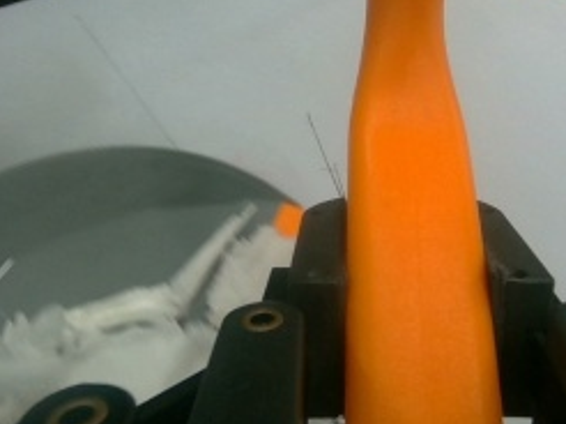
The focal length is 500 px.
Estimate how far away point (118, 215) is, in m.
0.25
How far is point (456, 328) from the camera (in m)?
0.08
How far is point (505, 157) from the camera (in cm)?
26.7
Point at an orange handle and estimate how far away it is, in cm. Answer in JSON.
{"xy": [424, 390], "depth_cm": 7.1}
